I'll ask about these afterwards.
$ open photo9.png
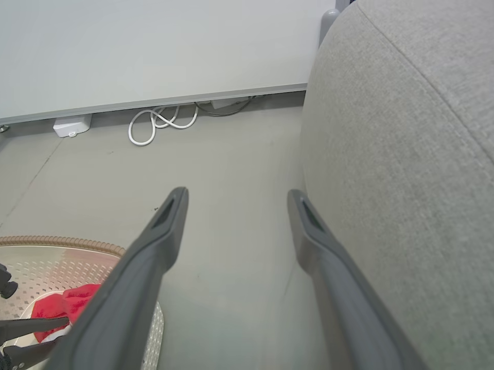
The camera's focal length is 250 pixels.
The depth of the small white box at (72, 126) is 70 centimeters.
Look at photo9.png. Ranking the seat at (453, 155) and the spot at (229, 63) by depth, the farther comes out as the spot at (229, 63).
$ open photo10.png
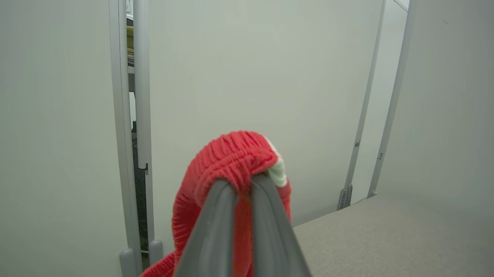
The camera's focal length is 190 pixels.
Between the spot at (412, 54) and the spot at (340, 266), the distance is 91 centimeters.
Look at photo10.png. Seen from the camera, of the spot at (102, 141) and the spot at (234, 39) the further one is the spot at (234, 39).
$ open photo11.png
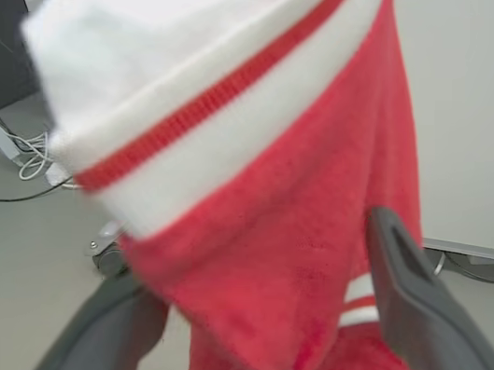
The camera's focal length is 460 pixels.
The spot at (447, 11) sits 57 centimeters from the camera.
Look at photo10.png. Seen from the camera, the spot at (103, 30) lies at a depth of 39 centimeters.
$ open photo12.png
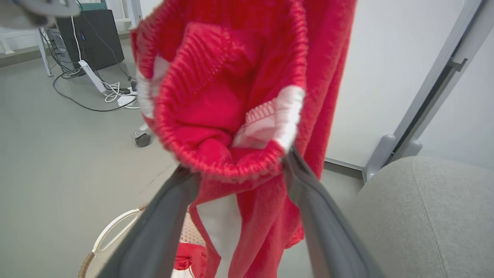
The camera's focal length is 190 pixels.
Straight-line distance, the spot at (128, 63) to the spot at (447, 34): 215 centimeters.
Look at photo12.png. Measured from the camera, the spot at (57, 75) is 148 centimeters away.
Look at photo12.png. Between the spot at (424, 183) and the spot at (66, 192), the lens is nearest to the spot at (424, 183).
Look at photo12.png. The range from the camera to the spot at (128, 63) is 177 centimeters.
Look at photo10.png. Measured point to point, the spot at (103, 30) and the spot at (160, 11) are 13 centimeters apart.
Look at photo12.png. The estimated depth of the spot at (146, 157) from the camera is 80 centimeters.
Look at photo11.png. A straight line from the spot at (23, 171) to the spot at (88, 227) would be 43 centimeters long.
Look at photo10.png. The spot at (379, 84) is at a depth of 88 centimeters.
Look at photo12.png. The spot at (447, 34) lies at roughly 43 centimeters from the camera.
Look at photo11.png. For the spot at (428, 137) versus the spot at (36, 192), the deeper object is the spot at (36, 192).
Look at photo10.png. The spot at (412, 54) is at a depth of 78 centimeters.
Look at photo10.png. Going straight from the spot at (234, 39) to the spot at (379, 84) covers 77 centimeters.
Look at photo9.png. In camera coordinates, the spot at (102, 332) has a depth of 5 centimeters.
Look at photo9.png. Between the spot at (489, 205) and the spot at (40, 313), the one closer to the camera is the spot at (489, 205).
